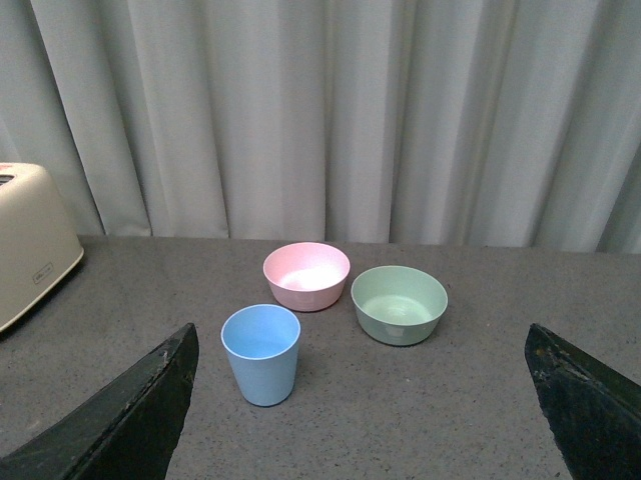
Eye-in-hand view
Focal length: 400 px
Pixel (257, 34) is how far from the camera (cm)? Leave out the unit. 53.0
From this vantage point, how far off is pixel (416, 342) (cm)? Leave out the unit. 47.9
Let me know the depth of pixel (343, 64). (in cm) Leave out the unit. 57.9
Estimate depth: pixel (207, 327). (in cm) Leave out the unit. 51.3
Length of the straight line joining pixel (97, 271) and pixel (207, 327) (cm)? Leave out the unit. 24.2
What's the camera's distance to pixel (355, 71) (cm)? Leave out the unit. 57.1
